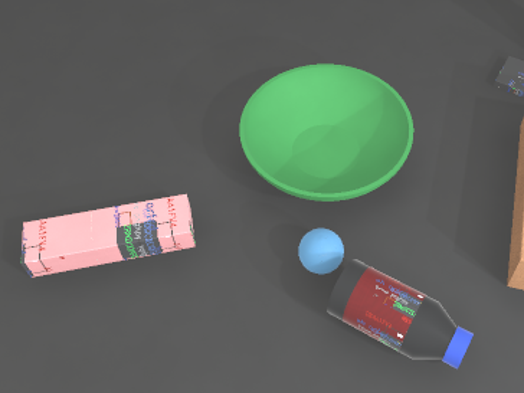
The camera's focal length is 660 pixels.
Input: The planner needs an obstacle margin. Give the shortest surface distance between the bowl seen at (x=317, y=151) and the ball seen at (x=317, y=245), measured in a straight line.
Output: Roughly 2.6 cm.
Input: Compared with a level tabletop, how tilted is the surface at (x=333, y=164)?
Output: Roughly 0°.
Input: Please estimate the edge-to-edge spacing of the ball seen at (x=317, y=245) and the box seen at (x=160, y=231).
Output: Roughly 9.6 cm.
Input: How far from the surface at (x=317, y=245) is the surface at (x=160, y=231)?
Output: Roughly 14.1 cm.
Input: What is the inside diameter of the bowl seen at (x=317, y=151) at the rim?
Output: Roughly 16.0 cm.
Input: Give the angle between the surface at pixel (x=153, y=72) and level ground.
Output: Roughly 0°.
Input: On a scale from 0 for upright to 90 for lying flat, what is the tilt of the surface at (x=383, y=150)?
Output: Roughly 58°.
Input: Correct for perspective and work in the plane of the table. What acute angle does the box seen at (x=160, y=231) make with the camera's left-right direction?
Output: Roughly 10°.
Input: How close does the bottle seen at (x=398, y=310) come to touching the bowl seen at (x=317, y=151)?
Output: Roughly 6.0 cm.
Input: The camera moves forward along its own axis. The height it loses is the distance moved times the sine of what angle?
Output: Roughly 56°.
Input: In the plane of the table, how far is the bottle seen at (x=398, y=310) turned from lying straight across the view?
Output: Roughly 33°.
